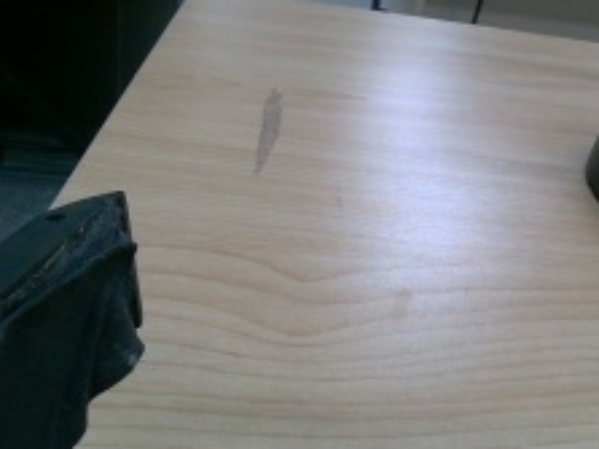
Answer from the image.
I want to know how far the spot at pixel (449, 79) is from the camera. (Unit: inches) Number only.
14.8
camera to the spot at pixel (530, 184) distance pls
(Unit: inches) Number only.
10.6
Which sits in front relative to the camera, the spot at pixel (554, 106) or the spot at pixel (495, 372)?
spot at pixel (495, 372)
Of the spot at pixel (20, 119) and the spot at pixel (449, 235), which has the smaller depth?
spot at pixel (449, 235)
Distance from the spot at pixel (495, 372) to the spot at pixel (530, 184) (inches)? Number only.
5.0
